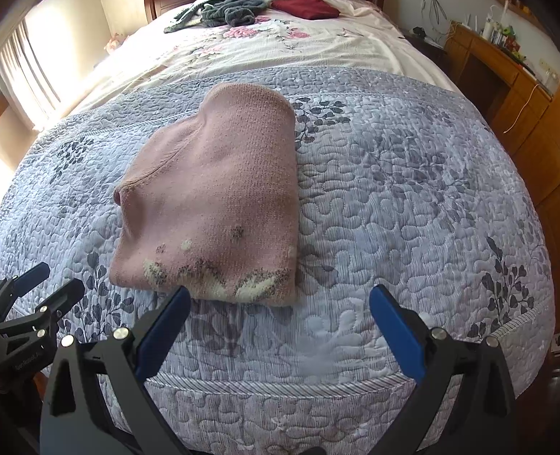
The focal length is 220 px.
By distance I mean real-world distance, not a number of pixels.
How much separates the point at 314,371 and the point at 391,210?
0.21 metres

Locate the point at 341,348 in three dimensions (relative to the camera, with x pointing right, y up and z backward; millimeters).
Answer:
(65, -128, -202)

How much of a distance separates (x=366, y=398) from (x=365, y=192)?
0.818 ft

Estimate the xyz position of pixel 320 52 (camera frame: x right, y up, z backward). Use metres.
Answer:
(0.127, 0.545, -0.521)

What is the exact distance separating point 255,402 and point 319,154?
0.33 meters

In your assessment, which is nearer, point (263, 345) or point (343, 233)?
point (263, 345)

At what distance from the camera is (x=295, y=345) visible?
0.21 m

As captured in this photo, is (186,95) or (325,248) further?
(186,95)

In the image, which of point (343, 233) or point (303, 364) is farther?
point (343, 233)

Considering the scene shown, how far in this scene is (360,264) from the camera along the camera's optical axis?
0.769ft

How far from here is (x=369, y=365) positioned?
189mm

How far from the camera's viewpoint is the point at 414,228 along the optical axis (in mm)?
252

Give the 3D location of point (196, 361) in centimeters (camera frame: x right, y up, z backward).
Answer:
(-9.2, -14.8, -20.0)

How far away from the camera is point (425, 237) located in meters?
0.25

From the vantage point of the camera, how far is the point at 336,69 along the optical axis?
0.46 metres

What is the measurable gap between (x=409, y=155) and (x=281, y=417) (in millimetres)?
406

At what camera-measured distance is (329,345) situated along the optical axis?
0.20m

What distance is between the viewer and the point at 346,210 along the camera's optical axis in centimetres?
26.1

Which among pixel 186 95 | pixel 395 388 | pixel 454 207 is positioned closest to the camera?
pixel 395 388

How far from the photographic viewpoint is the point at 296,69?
46.6 centimetres

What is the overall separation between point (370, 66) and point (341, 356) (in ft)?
2.24

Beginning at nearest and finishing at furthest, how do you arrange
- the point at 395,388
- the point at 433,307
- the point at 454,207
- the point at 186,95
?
the point at 395,388, the point at 433,307, the point at 454,207, the point at 186,95

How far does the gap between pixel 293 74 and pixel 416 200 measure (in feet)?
1.36
